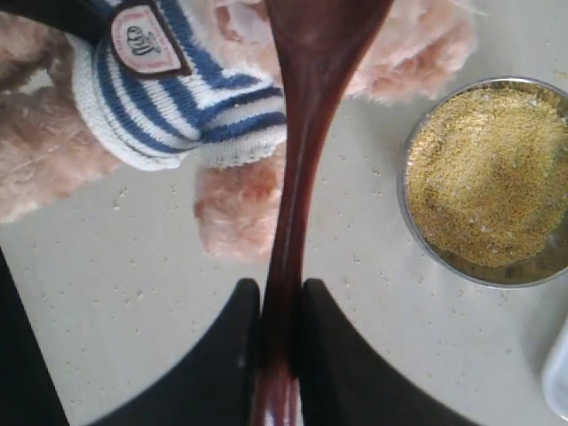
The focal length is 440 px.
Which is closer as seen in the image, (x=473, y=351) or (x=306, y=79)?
(x=306, y=79)

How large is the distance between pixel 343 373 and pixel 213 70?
14.5cm

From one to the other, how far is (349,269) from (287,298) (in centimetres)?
26.1

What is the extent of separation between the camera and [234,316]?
0.09 m

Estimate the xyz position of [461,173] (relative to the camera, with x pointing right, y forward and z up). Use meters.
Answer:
(0.124, 0.304, 0.014)

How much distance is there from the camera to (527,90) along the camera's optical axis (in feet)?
0.97

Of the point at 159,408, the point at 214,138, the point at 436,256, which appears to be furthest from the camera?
the point at 436,256

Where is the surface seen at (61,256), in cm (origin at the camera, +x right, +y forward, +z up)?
(-18.0, 36.0, -5.1)

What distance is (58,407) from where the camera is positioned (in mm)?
357

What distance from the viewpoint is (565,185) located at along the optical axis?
308mm

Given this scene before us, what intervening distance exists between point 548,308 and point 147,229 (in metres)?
0.33

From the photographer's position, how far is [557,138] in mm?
303

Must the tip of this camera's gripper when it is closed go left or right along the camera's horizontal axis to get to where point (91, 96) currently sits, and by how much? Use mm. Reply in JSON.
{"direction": "left", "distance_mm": 83}

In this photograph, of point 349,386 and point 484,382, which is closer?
point 349,386

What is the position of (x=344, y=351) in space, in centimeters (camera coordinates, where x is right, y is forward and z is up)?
(1.2, 8.1, -2.9)

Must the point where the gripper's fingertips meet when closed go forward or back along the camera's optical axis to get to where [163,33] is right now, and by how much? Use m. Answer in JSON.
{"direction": "forward", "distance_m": 0.058}

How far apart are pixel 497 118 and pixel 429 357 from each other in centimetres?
19.0

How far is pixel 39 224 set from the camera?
1.186 ft

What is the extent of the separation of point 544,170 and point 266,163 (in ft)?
0.70

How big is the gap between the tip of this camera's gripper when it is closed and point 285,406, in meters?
0.03

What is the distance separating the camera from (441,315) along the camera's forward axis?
35.0 centimetres

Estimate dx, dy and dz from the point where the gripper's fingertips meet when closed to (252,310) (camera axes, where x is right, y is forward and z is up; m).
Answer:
(-0.006, -0.023, 0.006)

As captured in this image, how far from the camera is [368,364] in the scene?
7.7 centimetres

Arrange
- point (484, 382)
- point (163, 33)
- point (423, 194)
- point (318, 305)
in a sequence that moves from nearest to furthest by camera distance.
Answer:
point (318, 305)
point (163, 33)
point (423, 194)
point (484, 382)

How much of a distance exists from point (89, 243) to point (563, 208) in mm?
360

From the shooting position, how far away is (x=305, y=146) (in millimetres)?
104

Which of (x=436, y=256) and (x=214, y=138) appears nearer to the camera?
(x=214, y=138)
